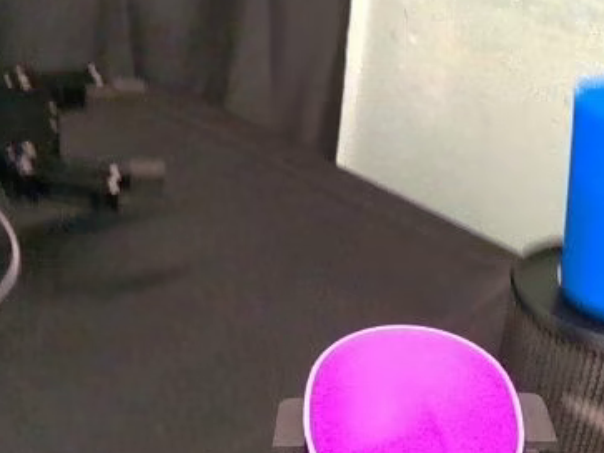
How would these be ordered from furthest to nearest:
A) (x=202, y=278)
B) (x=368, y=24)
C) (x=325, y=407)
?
(x=368, y=24)
(x=202, y=278)
(x=325, y=407)

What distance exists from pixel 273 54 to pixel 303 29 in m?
0.057

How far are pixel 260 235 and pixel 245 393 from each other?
180 mm

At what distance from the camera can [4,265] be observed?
45.1 centimetres

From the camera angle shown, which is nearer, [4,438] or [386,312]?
[4,438]

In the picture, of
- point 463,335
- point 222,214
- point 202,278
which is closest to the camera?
point 463,335

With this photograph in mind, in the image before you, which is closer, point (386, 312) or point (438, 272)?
point (386, 312)

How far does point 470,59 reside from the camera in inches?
33.02

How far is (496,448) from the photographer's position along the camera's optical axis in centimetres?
15.6

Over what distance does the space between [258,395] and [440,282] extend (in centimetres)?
17.1

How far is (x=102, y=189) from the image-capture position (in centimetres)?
35.1

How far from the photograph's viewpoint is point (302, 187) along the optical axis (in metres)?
0.599

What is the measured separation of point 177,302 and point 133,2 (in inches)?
21.12

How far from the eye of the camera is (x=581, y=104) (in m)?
0.230

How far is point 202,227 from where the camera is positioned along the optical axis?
0.518 m

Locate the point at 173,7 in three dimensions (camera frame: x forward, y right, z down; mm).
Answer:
(856, -165, -284)

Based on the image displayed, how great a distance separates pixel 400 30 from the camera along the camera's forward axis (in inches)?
36.17

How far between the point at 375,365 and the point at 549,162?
0.693 meters

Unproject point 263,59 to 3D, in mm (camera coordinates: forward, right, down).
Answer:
(945, -54, -241)

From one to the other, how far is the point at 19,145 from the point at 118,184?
0.052 m

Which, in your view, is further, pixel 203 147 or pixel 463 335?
pixel 203 147

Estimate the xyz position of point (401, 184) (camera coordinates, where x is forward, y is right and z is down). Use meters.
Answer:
(1.001, 0.154, -0.066)

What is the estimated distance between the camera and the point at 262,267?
1.532 feet
